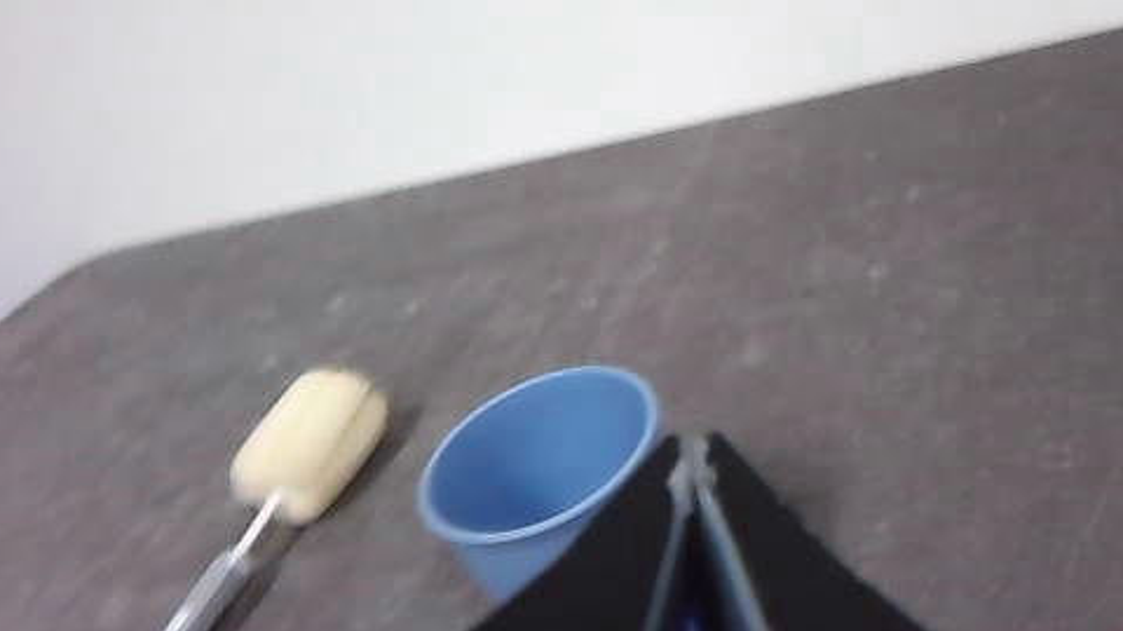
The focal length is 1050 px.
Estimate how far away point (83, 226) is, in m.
1.017
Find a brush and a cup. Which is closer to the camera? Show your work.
Brush: pixel (280, 493), depth ≈ 53.0 cm
Cup: pixel (538, 463), depth ≈ 38.7 cm
Comparison: 38.7 < 53.0
Closer to the camera: cup
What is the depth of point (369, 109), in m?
0.886
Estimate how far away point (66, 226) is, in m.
1.020
